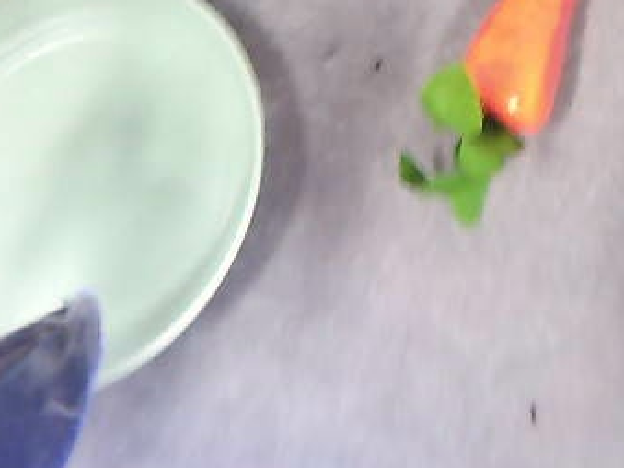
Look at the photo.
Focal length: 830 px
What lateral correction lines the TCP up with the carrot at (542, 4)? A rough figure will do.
Maybe 6 centimetres to the right.
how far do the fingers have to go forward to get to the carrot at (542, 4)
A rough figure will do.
Around 23 centimetres to go.
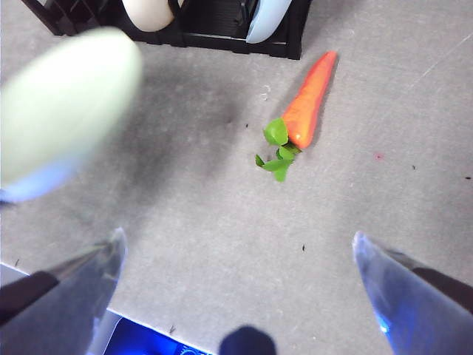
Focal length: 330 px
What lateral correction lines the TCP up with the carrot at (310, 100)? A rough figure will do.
Maybe 8 centimetres to the right.
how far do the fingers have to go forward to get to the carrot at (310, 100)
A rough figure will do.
Around 27 centimetres to go.
